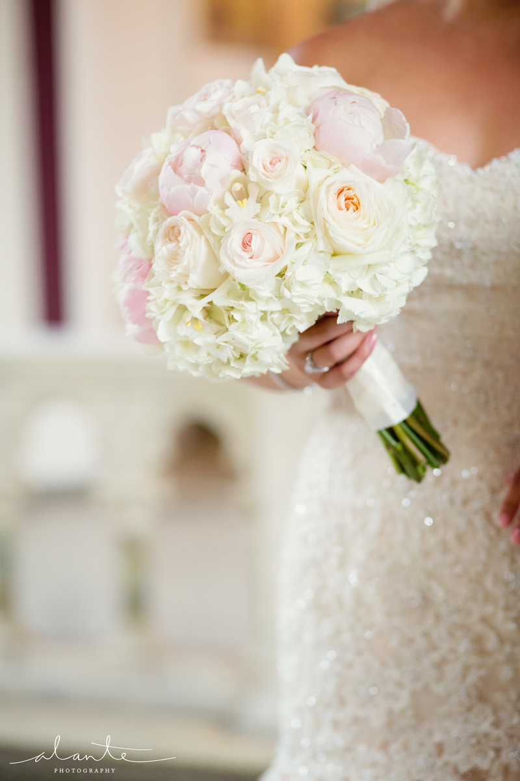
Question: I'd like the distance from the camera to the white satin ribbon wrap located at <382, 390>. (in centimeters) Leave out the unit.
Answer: 104.1

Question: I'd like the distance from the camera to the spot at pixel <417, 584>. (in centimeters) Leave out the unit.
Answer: 114.0

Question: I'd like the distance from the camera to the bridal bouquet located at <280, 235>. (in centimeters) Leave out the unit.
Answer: 88.5

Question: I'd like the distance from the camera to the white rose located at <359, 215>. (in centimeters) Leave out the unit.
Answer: 87.9

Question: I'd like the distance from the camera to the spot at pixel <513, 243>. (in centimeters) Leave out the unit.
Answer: 110.9

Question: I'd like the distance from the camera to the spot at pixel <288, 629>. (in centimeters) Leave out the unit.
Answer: 121.0

